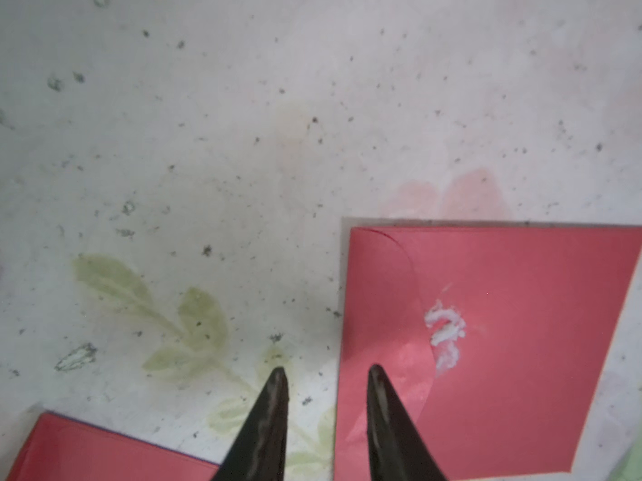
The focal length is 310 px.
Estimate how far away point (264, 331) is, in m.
0.107
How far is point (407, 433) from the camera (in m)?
0.068
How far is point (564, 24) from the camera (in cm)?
9.0
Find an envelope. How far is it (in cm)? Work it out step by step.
Position in the image: (512, 348)
Edge pixels: (340, 357), (605, 359)
Size in pixels = √((605 − 340)² + (359 − 357)²) = 265 px
Physical size ≈ 10.7 cm
Depth = focal length × physical size ÷ size in pixels = 310 × 10.7 ÷ 265 = 12.5 cm
